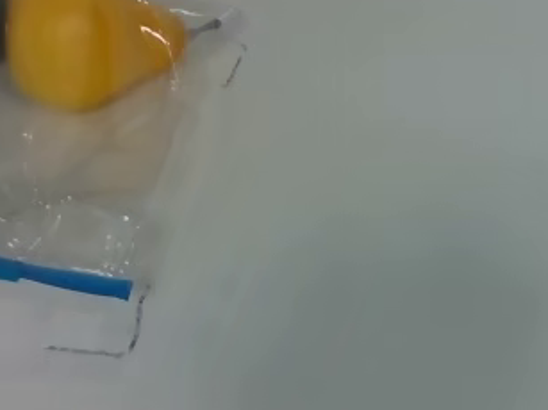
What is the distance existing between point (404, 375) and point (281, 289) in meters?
0.07

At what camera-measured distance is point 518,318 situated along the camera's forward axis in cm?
47.6

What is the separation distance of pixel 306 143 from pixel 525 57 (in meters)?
0.14

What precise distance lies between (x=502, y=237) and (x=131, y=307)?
0.17m

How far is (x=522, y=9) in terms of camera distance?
25.05 inches

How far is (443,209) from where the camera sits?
1.712 feet

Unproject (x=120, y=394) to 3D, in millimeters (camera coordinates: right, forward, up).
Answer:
(-62, 450, -77)

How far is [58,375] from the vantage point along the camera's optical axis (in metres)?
0.46

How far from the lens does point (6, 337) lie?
1.542 ft

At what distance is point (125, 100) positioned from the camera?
569 millimetres

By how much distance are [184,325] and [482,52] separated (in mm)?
247

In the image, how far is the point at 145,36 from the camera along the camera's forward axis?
0.55 meters

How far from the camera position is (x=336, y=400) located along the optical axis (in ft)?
1.47

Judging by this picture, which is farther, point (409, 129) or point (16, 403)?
point (409, 129)

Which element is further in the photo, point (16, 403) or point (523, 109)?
point (523, 109)

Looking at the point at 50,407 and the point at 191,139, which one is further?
the point at 191,139

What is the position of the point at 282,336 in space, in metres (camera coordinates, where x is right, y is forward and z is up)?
(0.004, 0.470, -0.057)

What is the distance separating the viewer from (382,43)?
61.1 centimetres

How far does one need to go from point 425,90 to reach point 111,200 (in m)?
0.18

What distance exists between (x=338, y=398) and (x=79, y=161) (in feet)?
0.60

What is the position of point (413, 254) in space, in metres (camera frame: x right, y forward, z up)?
(0.065, 0.502, -0.023)
